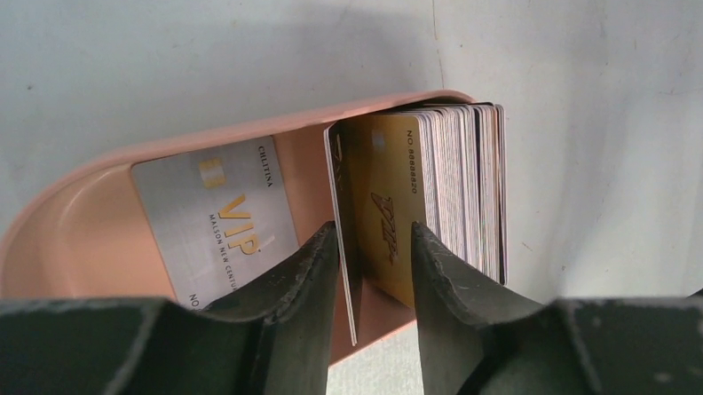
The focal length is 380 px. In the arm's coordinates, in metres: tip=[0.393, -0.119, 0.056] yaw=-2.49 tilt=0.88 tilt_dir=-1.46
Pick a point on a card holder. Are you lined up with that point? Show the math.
Card holder: pixel (80, 199)
Going straight down, the gripper lands at: (326, 207)
Error right in the image ~ -0.095 m
Error up in the image ~ 0.015 m
Image right, in the arm's axes = (cos(yaw), sin(yaw)) = (cos(-2.49), sin(-2.49)) = (-0.795, -0.606)
Image up, in the arm's axes = (-sin(yaw), cos(yaw)) = (0.606, -0.795)
Move = error right * image right + error up * image up = -0.095 * (-0.795, -0.606) + 0.015 * (0.606, -0.795) = (0.085, 0.046) m
New position = tip + move = (0.393, -0.119) + (0.085, 0.046) = (0.478, -0.073) m
Distance to move = sqrt(0.085**2 + 0.046**2) = 0.097 m
Lined up (within 0.02 m)? 0.097 >= 0.02, so no
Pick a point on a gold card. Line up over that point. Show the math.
Gold card: pixel (387, 192)
Going straight down, the gripper lands at: (326, 207)
Error right in the image ~ 0.013 m
Error up in the image ~ 0.011 m
Image right, in the arm's axes = (cos(yaw), sin(yaw)) = (cos(-2.49), sin(-2.49)) = (-0.795, -0.606)
Image up, in the arm's axes = (-sin(yaw), cos(yaw)) = (0.606, -0.795)
Move = error right * image right + error up * image up = 0.013 * (-0.795, -0.606) + 0.011 * (0.606, -0.795) = (-0.004, -0.017) m
New position = tip + move = (0.393, -0.119) + (-0.004, -0.017) = (0.389, -0.136) m
Distance to move = sqrt((-0.004)**2 + (-0.017)**2) = 0.017 m
Lined up before moving (within 0.02 m)? 0.017 < 0.02, so yes
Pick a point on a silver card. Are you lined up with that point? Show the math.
Silver card: pixel (212, 217)
Going straight down, the gripper lands at: (326, 207)
Error right in the image ~ -0.052 m
Error up in the image ~ 0.002 m
Image right, in the arm's axes = (cos(yaw), sin(yaw)) = (cos(-2.49), sin(-2.49)) = (-0.795, -0.606)
Image up, in the arm's axes = (-sin(yaw), cos(yaw)) = (0.606, -0.795)
Move = error right * image right + error up * image up = -0.052 * (-0.795, -0.606) + 0.002 * (0.606, -0.795) = (0.043, 0.030) m
New position = tip + move = (0.393, -0.119) + (0.043, 0.030) = (0.436, -0.089) m
Distance to move = sqrt(0.043**2 + 0.030**2) = 0.052 m
Lined up (within 0.02 m)? 0.052 >= 0.02, so no
